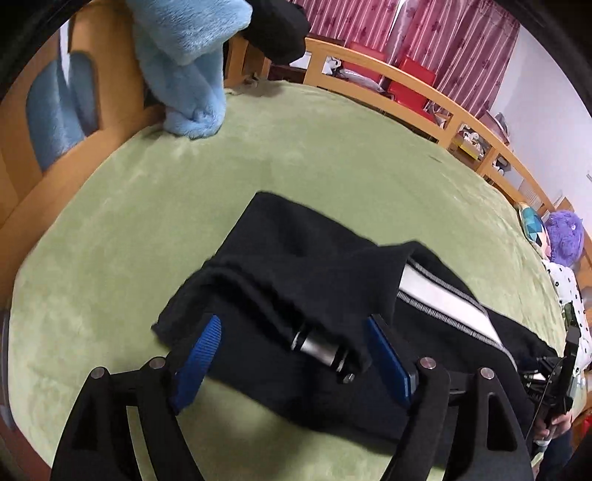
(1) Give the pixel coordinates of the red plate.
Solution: I can't answer that: there isn't a red plate in the photo.
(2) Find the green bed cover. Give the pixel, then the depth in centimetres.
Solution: [259, 155], 36.8 centimeters
